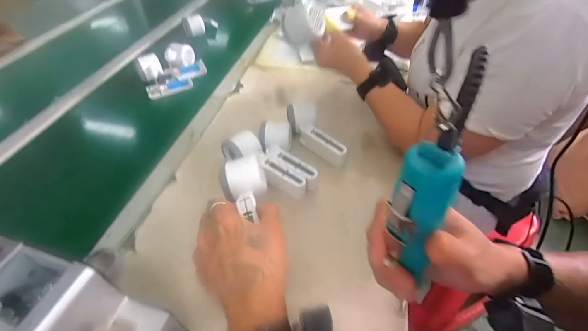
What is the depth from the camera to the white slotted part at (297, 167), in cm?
51.2
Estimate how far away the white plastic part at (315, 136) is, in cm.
56.4
